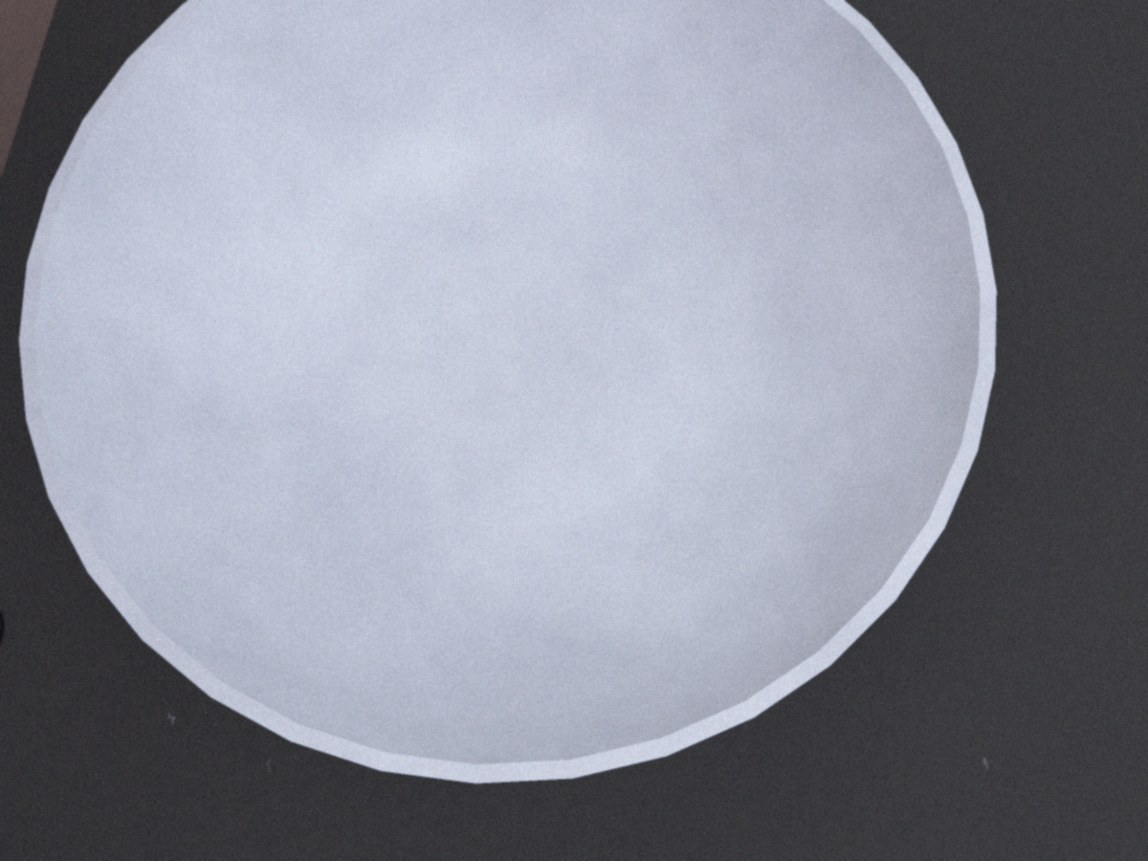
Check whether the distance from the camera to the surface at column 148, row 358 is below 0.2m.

No.

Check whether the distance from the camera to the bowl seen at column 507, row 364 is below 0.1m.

No.

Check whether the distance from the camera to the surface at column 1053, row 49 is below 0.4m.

Yes.

